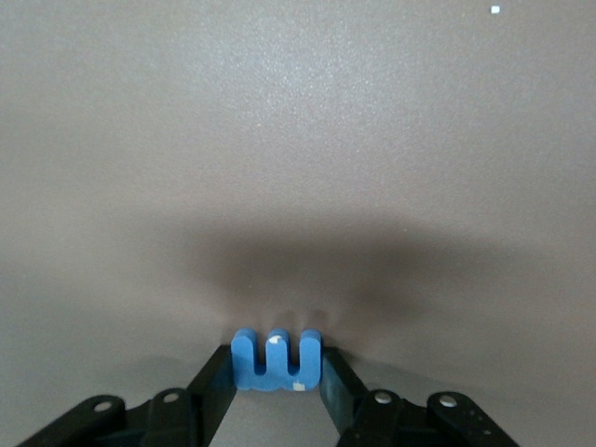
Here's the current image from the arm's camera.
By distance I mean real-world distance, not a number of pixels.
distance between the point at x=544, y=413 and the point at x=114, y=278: 187 millimeters.
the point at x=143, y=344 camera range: 152 millimeters.
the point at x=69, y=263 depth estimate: 148 millimeters.
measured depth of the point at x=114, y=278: 148 millimeters.
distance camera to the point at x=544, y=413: 149 millimeters.
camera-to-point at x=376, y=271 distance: 142 millimeters.
